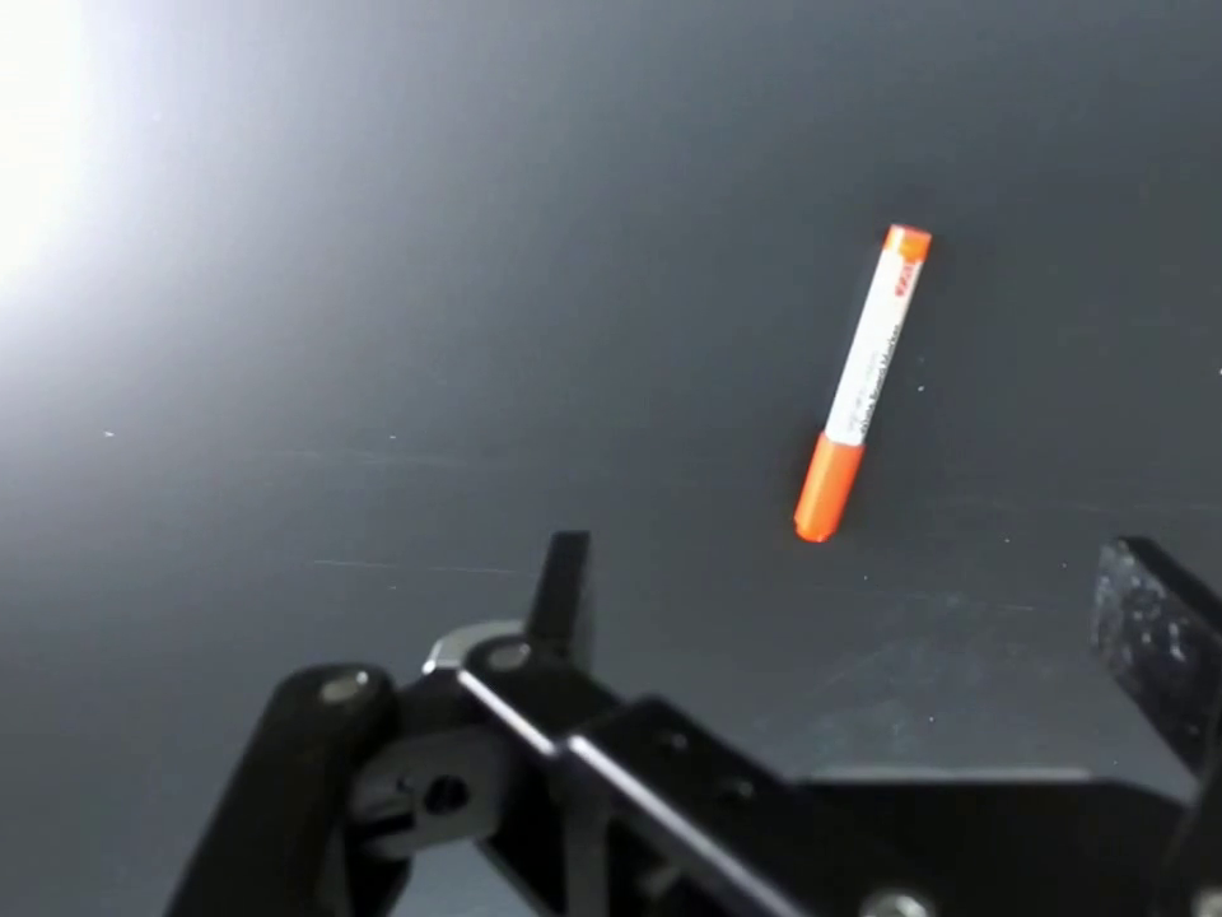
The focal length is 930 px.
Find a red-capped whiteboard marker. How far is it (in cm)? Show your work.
Pixel: (866, 371)
Edges: (808, 542), (913, 226)
Size in pixels = sqrt((913 - 808)^2 + (542 - 226)^2) = 333 px
Actual size ≈ 14.5 cm
Depth = focal length * actual size / size in pixels = 930 * 14.5 / 333 = 40.5 cm
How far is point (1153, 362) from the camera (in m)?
0.386
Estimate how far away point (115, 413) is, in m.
0.442
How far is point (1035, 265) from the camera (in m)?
0.374
